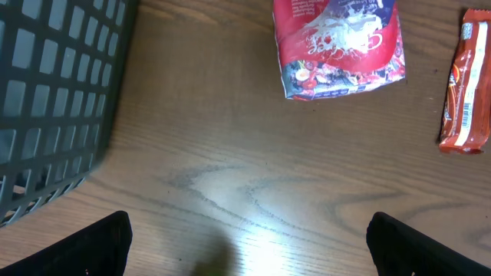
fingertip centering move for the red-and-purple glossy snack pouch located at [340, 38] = right: 4 inches, up: 2 inches
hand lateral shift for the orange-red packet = right: 11 inches
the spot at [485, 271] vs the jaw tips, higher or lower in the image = lower
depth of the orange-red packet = 12 inches
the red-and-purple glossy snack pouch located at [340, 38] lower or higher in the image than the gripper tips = higher
